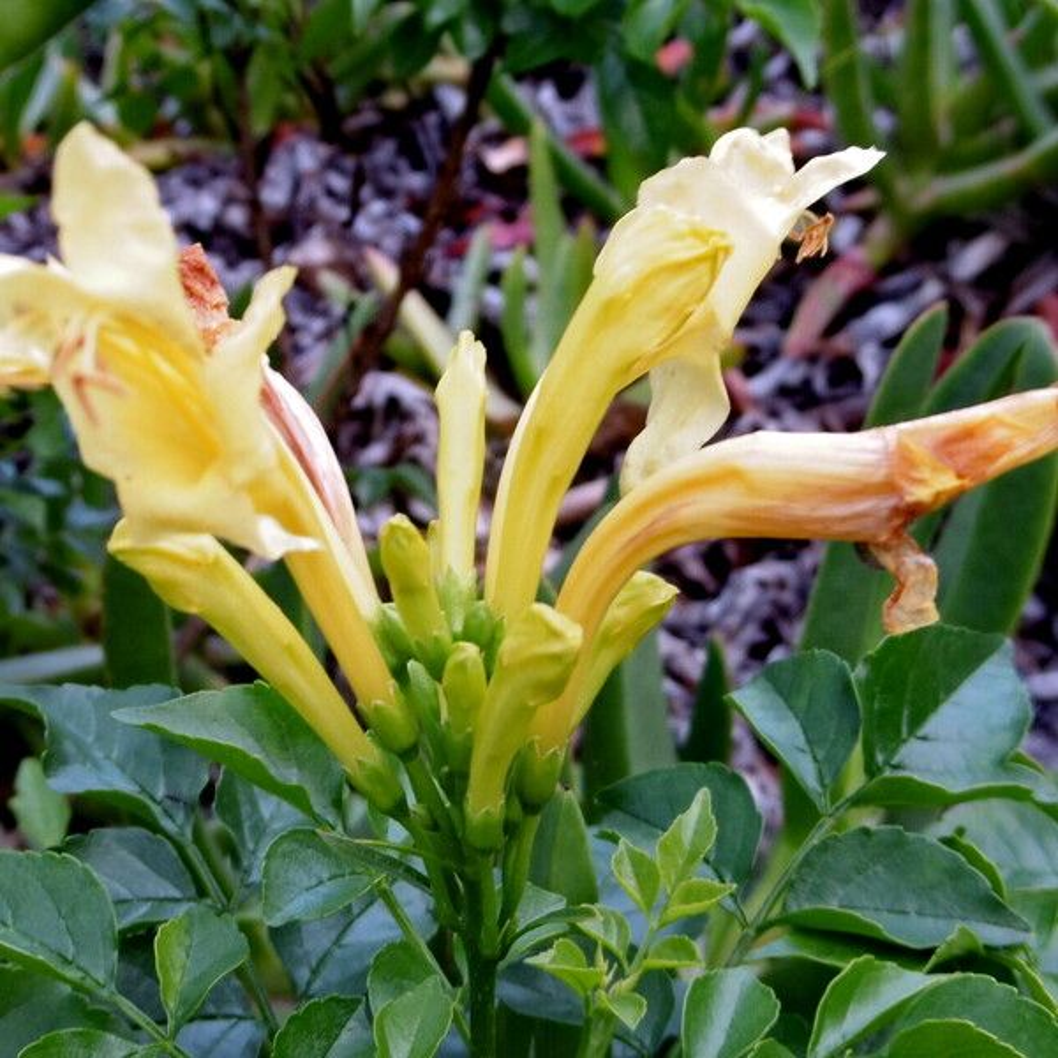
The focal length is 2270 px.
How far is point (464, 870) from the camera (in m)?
0.209
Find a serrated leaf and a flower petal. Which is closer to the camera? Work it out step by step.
Serrated leaf: pixel (896, 891), depth ≈ 21.6 cm
Flower petal: pixel (117, 231), depth ≈ 18.2 cm
Compare the depths: 18.2 < 21.6
Closer to the camera: flower petal
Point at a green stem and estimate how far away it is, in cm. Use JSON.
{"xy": [785, 880], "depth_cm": 22.0}
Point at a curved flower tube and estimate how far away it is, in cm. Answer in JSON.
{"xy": [655, 330], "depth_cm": 21.4}
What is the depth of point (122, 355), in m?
0.191
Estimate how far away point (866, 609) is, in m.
0.335
